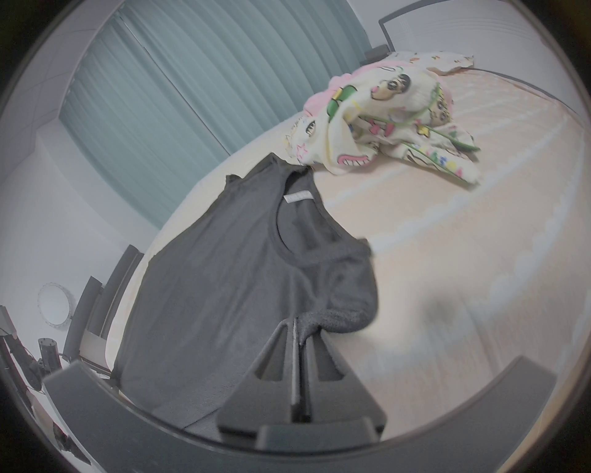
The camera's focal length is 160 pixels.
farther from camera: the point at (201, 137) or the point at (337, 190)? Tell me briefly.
The point at (201, 137) is more distant.

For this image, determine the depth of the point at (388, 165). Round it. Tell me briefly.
That's 7 inches.

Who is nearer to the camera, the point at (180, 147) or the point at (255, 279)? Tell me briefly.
Pretty sure it's the point at (255, 279).

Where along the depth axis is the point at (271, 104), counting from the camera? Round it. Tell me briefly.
Roughly 45 inches from the viewpoint.

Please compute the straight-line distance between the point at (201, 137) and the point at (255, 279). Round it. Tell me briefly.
Close to 69 inches.

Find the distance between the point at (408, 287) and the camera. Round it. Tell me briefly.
The point at (408, 287) sits about 3 inches away.

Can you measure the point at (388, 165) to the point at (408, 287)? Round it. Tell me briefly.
Estimated: 6 inches.

